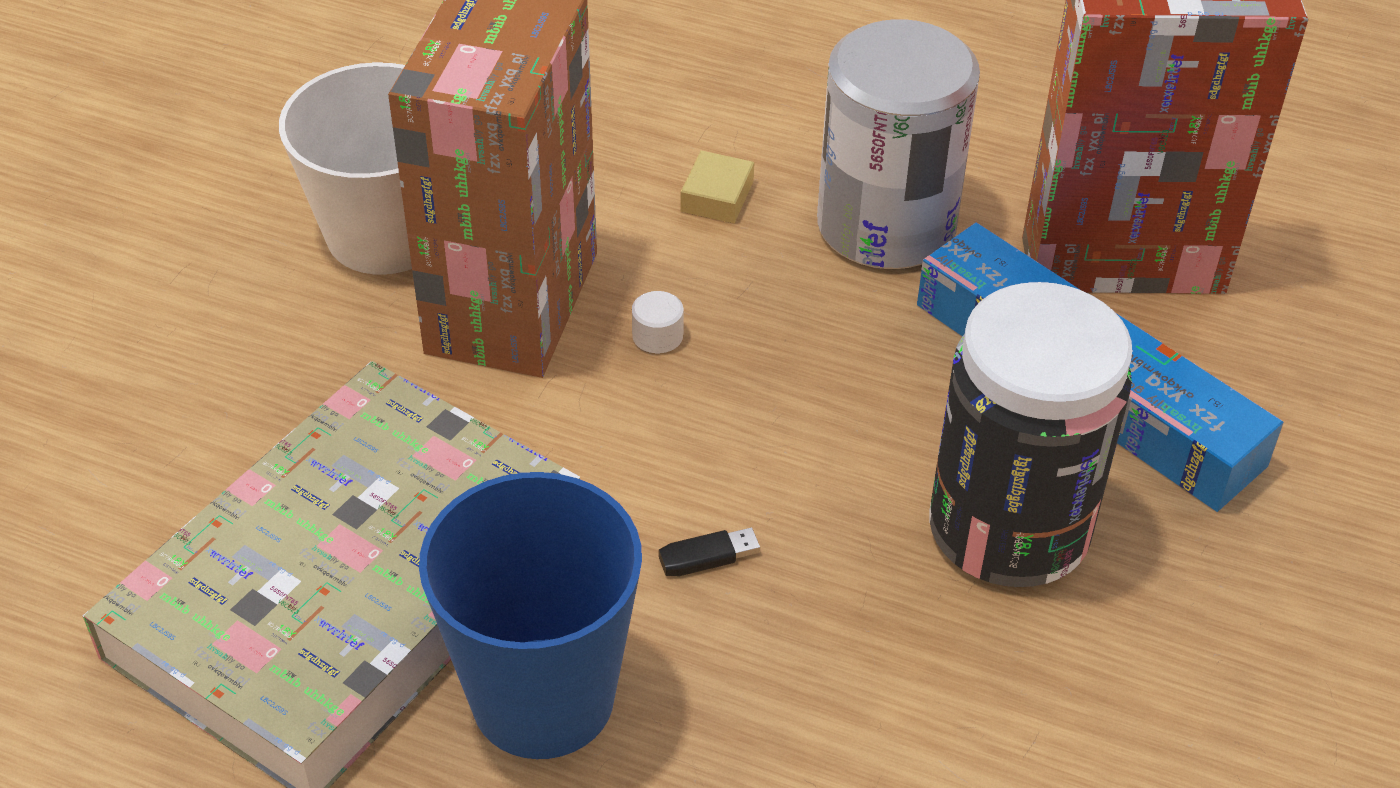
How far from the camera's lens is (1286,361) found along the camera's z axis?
3.137 ft

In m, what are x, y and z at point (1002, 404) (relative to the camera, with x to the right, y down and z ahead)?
(0.123, 0.004, 0.778)

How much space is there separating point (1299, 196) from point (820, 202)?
26.5 centimetres

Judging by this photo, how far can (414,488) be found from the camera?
0.852 metres

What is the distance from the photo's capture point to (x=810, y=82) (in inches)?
43.37

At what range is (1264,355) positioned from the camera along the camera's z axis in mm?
959

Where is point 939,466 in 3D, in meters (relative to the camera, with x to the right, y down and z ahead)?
(0.106, 0.032, 0.845)

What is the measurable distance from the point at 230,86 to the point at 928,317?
0.424 metres

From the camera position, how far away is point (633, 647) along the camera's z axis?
835mm

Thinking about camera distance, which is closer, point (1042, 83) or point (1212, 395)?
point (1212, 395)

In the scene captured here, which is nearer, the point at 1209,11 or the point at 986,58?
the point at 1209,11

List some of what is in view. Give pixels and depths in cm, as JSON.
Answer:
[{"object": "cylinder", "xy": [657, 322], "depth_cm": 94.0}, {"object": "book", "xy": [308, 582], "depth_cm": 81.6}]

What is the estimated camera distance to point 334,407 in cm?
88.4

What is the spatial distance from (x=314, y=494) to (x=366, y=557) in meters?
0.044

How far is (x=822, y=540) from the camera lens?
876 millimetres

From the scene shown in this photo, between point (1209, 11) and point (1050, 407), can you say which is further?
point (1209, 11)

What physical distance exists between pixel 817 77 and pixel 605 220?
0.560 feet

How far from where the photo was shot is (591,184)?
3.153 ft
